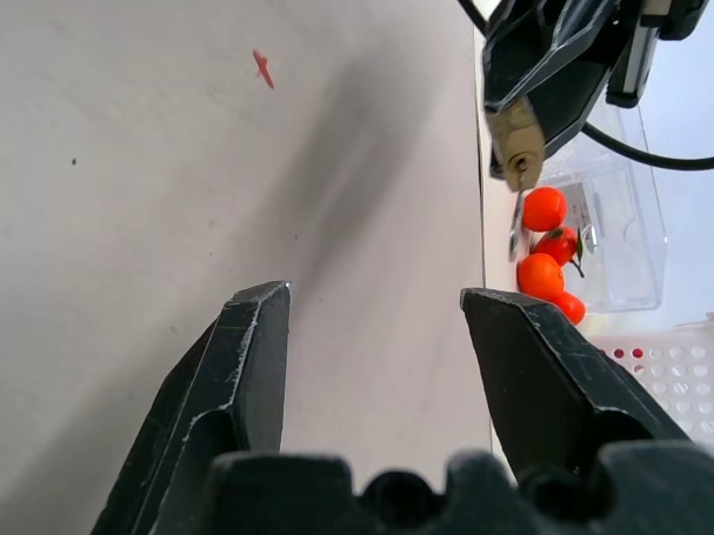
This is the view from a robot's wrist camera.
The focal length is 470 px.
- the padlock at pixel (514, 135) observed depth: 0.121m.
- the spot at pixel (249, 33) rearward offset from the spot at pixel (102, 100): 0.055m.
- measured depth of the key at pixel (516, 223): 0.438m.
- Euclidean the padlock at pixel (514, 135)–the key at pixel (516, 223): 0.335m.
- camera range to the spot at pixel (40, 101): 0.116m.
